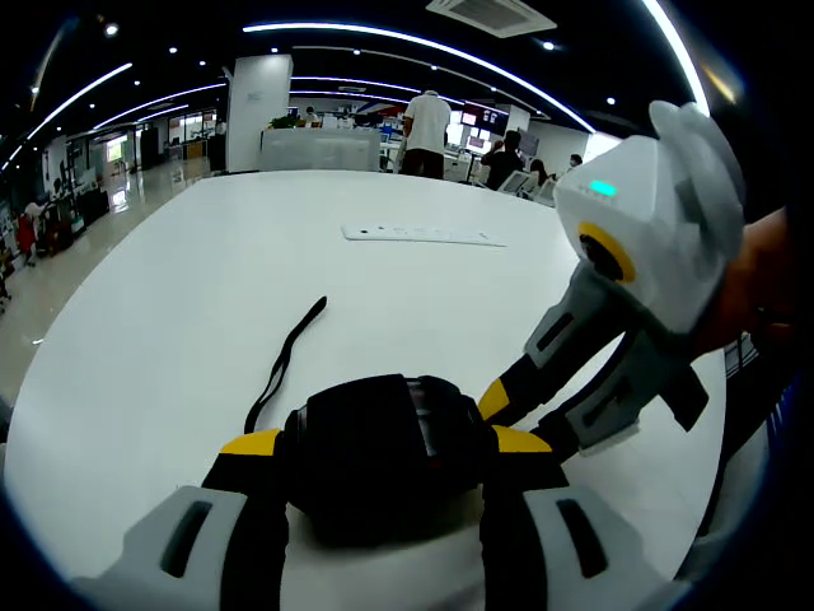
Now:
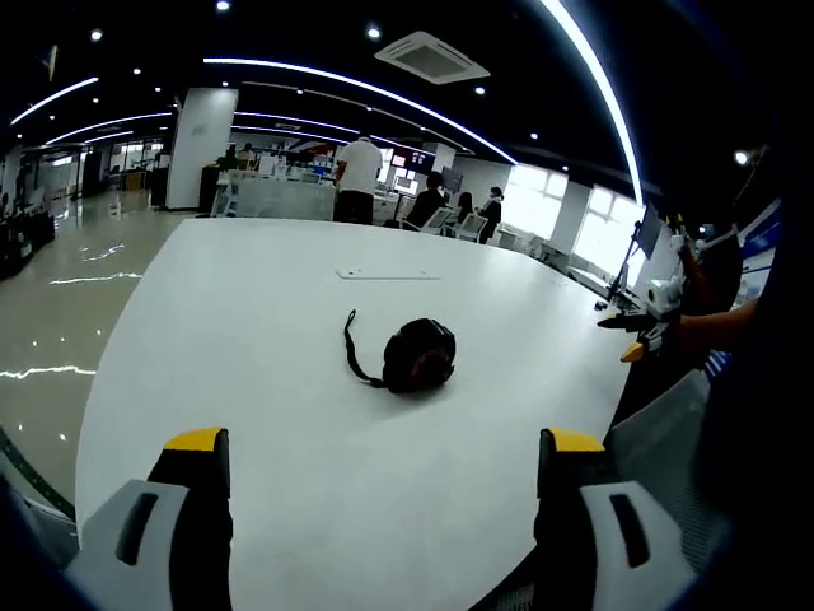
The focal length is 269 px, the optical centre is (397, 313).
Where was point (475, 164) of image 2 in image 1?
[551, 130]
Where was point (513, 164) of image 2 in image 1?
[590, 132]
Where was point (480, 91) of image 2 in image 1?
[548, 45]
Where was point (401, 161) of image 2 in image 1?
[471, 119]
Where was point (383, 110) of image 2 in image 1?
[448, 68]
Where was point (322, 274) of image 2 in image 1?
[316, 232]
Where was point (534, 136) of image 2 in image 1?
[611, 101]
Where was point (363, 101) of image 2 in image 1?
[425, 59]
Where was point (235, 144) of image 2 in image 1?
[297, 108]
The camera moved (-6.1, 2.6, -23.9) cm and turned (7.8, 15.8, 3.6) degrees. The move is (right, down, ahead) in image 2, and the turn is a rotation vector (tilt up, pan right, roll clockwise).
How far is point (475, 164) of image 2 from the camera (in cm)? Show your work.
In image 1: (551, 130)
Lens distortion: too large to triangulate
Depth ≈ 663.2 cm
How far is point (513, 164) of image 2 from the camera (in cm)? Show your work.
In image 1: (590, 132)
Lens distortion: too large to triangulate
Depth ≈ 592.9 cm
